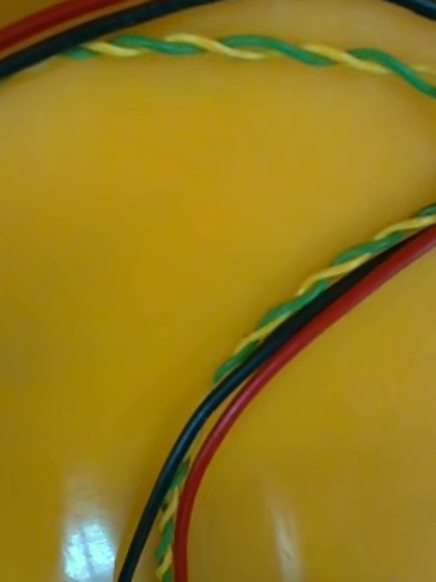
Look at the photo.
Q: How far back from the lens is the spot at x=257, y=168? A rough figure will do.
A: about 0.08 metres
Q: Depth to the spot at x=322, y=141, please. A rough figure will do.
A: about 0.08 metres
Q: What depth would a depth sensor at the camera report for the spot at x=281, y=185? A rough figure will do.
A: about 0.08 metres
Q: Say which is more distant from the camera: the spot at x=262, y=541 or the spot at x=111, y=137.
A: the spot at x=262, y=541
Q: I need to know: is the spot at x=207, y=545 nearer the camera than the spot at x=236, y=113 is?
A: no
